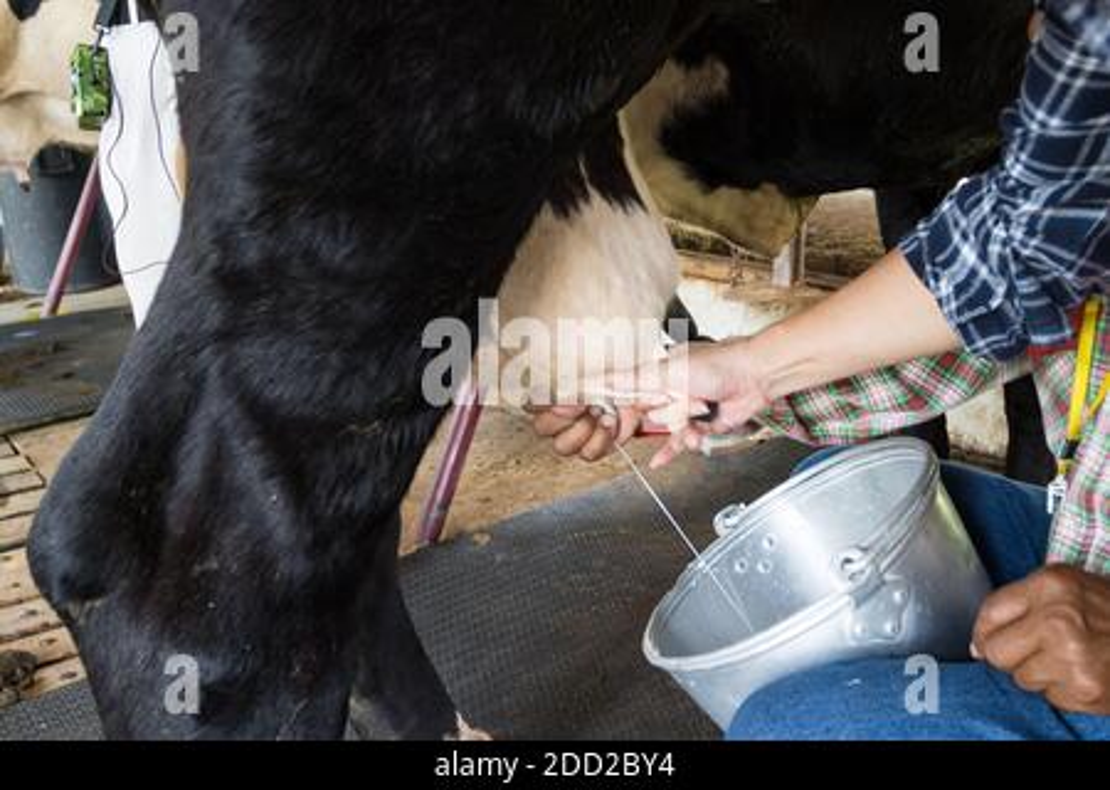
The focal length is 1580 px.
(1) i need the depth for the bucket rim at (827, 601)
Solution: 124.1 centimetres
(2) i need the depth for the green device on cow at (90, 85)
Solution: 201.5 centimetres
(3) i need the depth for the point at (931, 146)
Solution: 185.4 centimetres
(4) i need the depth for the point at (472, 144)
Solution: 121.2 centimetres
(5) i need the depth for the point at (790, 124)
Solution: 182.2 centimetres
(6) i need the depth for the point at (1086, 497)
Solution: 125.4 centimetres
